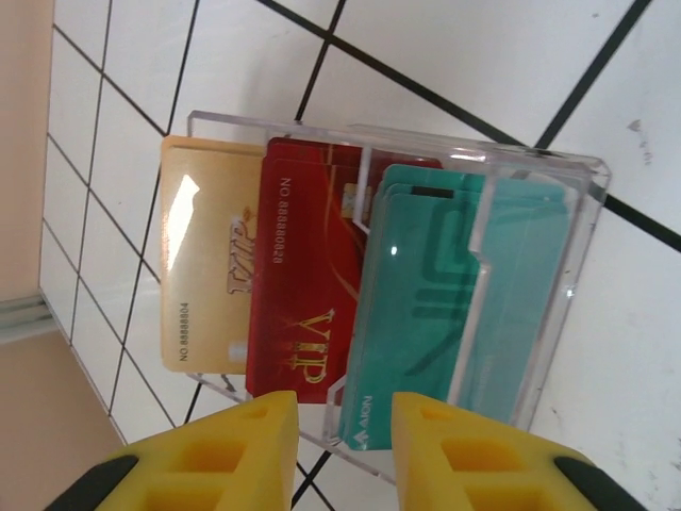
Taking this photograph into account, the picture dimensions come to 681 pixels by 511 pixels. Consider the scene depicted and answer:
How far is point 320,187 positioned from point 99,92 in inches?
11.16

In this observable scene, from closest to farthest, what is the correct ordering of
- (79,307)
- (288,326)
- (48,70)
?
(288,326) < (48,70) < (79,307)

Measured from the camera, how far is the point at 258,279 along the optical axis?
13.7cm

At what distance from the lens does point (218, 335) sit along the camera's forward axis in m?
0.15

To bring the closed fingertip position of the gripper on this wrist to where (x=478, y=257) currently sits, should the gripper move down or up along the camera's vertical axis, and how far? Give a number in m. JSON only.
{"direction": "up", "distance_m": 0.034}

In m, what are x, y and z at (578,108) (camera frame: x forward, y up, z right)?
(0.123, 0.044, 0.071)

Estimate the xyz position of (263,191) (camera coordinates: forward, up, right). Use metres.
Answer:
(0.127, 0.020, -0.023)

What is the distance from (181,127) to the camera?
0.26 metres

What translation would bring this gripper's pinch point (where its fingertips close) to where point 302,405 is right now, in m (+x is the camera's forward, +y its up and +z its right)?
(0.126, -0.043, -0.020)

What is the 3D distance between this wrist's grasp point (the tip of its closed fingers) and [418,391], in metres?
0.04

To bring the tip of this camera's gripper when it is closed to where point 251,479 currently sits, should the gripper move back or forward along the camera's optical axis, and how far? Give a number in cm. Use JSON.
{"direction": "back", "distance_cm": 3.4}

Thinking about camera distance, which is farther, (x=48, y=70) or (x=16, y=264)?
(x=16, y=264)

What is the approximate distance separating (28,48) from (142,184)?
0.20 metres

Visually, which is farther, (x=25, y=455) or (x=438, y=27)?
(x=25, y=455)

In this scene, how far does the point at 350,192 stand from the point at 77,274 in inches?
15.37

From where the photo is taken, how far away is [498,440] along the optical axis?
0.07m

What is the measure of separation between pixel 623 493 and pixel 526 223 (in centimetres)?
7.7

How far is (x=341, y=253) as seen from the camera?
5.21 inches

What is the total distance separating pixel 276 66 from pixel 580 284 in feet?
0.52

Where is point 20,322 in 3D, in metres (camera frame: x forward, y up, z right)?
(0.528, -0.081, -0.403)

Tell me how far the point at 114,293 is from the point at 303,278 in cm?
29.1

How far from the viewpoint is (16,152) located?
0.42 metres

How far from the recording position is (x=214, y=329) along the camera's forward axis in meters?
0.15

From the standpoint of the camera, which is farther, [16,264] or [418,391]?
[16,264]

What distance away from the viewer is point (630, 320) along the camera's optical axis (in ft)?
0.40

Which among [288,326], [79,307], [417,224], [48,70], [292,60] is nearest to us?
[417,224]

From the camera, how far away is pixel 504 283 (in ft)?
0.41
